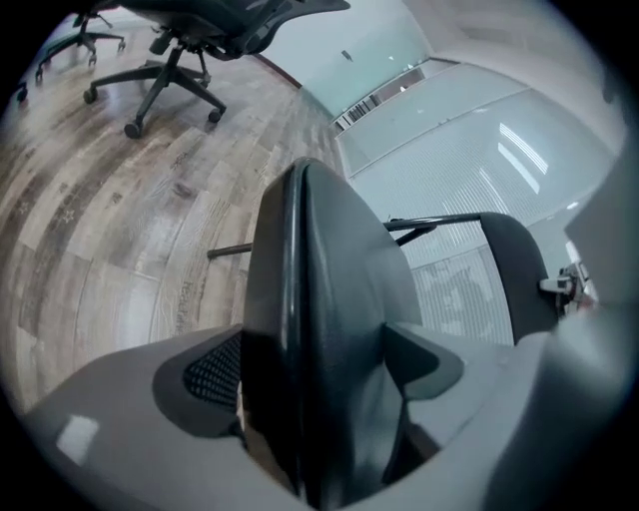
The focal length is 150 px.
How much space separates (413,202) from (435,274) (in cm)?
51.5

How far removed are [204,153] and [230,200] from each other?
0.23 metres

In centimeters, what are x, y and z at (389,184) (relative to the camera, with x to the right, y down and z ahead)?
(58.4, -57.3, 107.5)

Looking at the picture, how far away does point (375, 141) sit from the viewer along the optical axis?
1.30 meters

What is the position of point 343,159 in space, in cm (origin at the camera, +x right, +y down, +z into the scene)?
(31.9, -115.4, 160.9)

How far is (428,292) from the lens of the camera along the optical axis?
27.66 inches

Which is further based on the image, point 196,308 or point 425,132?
point 425,132

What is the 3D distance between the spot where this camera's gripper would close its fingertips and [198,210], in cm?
47.8

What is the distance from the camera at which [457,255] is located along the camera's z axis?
24.55 inches

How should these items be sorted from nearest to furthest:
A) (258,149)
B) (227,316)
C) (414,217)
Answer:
(227,316) < (258,149) < (414,217)

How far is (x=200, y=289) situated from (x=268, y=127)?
1.01 meters

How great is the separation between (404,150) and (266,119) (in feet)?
3.69

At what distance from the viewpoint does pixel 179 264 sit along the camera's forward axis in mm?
293

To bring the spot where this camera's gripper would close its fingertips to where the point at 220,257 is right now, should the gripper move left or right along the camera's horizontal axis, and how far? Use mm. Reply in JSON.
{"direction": "left", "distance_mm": 284}

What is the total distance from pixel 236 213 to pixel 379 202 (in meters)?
1.04

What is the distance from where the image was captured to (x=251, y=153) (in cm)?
59.4

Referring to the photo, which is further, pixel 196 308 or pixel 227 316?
pixel 227 316

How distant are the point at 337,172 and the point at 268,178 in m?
0.98

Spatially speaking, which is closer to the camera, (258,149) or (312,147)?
(258,149)

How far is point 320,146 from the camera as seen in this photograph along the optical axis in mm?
1299

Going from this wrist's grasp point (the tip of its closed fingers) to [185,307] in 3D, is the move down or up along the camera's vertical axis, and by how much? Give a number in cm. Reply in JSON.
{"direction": "down", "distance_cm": 7.2}

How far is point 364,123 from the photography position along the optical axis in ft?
4.97

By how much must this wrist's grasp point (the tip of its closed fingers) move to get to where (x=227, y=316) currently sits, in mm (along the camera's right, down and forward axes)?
(-248, 111, 238)

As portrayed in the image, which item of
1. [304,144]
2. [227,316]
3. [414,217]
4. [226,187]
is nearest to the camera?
[227,316]

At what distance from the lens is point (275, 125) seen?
827 mm

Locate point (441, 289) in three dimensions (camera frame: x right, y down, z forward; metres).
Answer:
(0.658, 0.185, 0.651)

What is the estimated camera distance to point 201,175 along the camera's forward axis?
0.39 m
